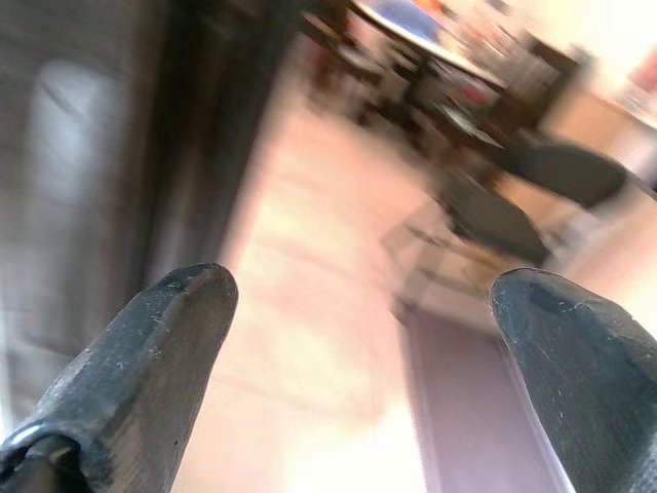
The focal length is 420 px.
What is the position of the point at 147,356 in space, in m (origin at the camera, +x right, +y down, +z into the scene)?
(-0.027, 0.017, 0.061)

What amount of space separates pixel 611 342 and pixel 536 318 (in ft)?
0.060

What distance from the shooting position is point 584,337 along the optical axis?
0.233 ft

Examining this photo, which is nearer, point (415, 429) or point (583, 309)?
point (583, 309)

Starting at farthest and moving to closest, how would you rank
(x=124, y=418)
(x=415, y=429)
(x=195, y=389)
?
(x=415, y=429) > (x=195, y=389) > (x=124, y=418)

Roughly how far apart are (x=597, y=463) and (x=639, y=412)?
14mm

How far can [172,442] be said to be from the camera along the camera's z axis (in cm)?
7.1

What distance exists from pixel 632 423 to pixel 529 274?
35mm

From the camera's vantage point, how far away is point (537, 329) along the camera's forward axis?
0.272 ft

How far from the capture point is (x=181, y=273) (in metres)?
0.085

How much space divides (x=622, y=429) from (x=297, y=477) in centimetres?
90.3

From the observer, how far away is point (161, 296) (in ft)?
0.241

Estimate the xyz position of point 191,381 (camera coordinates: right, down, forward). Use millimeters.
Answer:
(-26, 26, 77)

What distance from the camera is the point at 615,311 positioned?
0.075 metres

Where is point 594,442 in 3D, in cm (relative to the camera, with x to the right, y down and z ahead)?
(4.4, 3.3, 6.9)

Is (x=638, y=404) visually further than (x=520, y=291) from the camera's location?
No

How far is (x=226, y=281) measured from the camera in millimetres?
97

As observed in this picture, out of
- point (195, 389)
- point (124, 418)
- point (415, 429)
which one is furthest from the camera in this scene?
point (415, 429)

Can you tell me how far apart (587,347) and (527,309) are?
0.061 ft

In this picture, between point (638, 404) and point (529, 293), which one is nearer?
point (638, 404)

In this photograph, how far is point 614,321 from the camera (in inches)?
2.77

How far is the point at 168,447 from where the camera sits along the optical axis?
70mm
